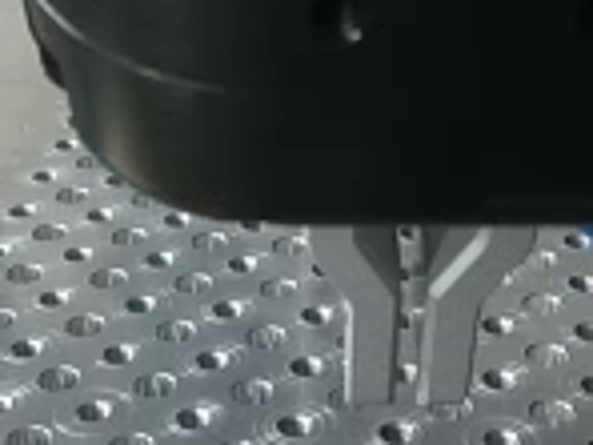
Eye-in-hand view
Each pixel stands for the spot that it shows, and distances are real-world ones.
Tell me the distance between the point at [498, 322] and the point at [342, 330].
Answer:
~0.035 m
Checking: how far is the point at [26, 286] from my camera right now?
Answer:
It's roughly 0.282 m from the lens.
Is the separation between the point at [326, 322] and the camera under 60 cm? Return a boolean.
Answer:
True
